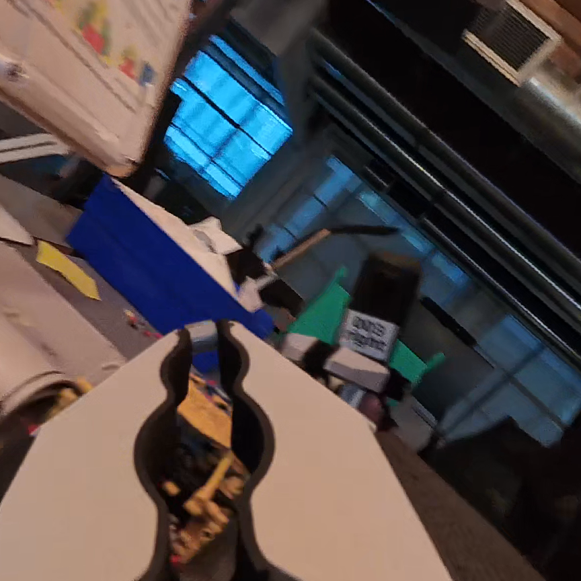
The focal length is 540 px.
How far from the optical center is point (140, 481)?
7.8 cm

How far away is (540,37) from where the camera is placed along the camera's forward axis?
365.7 cm

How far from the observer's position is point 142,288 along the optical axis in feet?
2.294

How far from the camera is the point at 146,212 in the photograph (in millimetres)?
700
